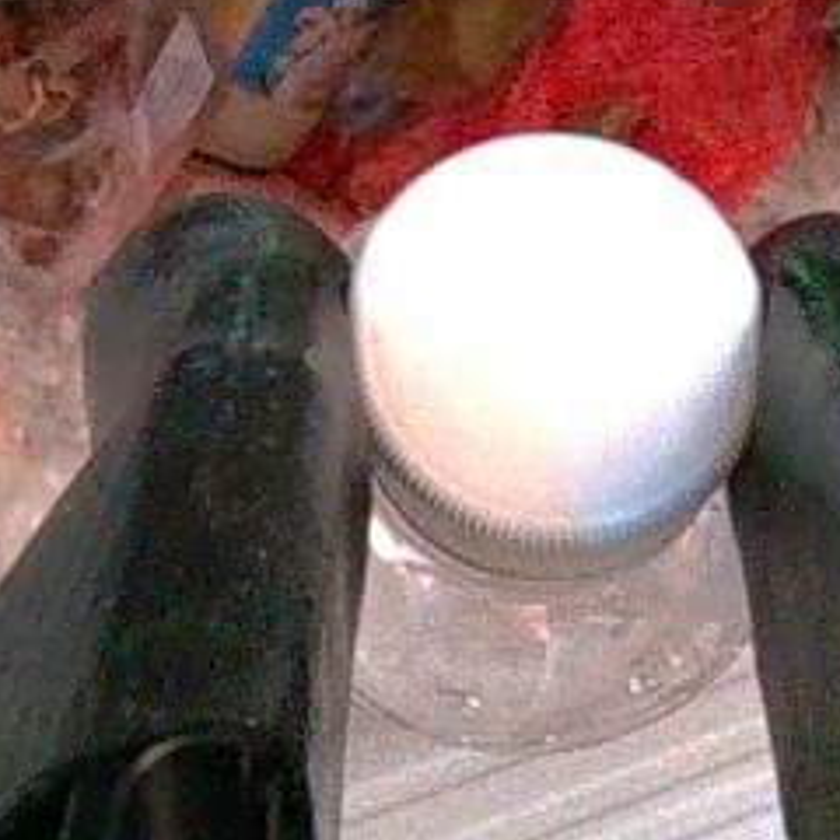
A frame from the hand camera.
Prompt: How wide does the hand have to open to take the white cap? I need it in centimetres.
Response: 2.5

